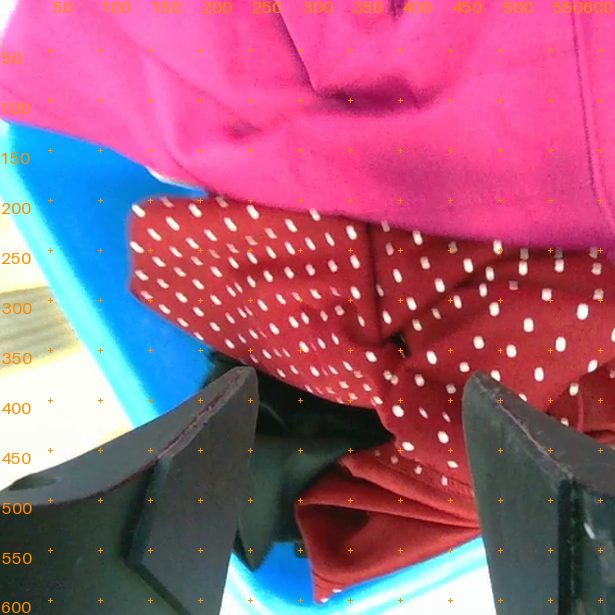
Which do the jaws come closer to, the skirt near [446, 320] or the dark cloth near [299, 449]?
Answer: The skirt is the nearer one.
